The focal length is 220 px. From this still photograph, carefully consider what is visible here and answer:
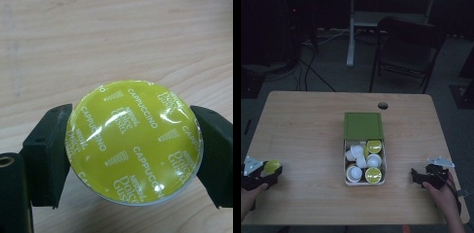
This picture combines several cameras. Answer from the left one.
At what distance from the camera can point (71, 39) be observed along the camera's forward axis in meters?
0.23

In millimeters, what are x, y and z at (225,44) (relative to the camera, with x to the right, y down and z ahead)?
(119, -78, 240)

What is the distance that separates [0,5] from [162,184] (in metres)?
0.29

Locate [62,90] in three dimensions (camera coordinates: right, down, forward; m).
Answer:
(-0.047, -0.023, 0.188)

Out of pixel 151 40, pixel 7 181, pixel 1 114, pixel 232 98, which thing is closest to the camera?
pixel 7 181

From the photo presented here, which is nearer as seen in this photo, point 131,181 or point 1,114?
point 131,181

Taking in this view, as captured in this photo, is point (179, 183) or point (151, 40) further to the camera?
point (151, 40)

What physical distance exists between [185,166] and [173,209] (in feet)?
0.27

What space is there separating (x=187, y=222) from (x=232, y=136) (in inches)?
3.30

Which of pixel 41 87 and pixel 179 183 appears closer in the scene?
pixel 179 183

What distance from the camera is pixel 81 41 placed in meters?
0.23

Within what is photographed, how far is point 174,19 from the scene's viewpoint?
10.39 inches

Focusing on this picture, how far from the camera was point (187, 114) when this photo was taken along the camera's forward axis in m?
0.08

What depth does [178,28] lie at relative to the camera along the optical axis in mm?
253

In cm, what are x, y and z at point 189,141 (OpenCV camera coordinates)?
(2.4, 0.8, 7.4)

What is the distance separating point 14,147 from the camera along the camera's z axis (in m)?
0.15

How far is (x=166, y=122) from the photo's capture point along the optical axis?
7.6 cm

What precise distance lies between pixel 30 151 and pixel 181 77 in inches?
6.70

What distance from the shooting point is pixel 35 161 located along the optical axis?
0.07 meters

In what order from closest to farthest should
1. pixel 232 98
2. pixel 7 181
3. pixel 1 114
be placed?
pixel 7 181 → pixel 1 114 → pixel 232 98

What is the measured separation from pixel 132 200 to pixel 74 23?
0.23 metres

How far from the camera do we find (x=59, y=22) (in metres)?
0.25
